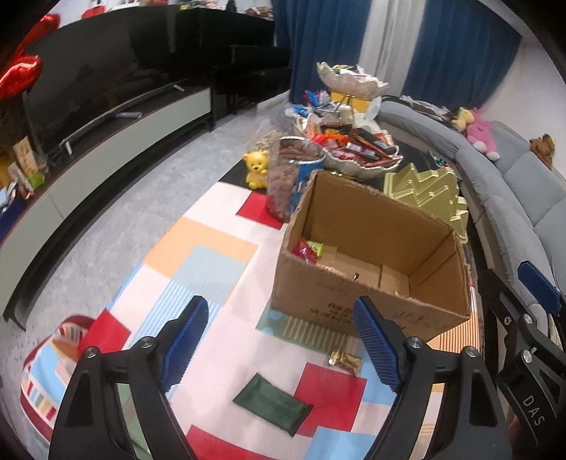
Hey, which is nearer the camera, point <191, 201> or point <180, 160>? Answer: Point <191, 201> is nearer.
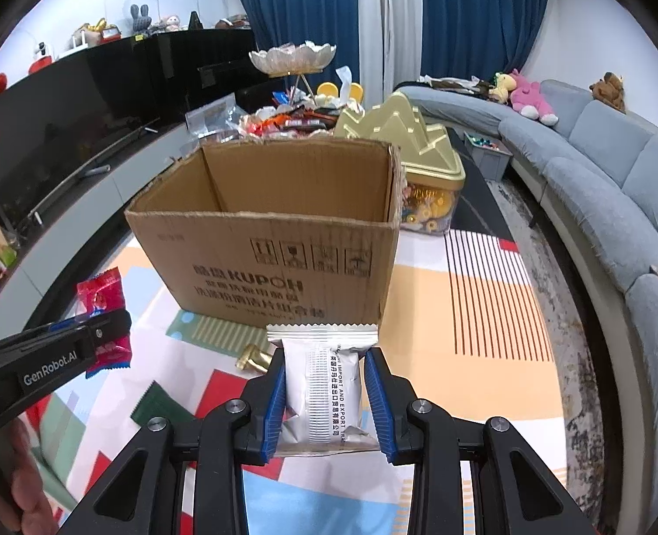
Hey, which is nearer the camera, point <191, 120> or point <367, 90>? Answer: Point <191, 120> is nearer.
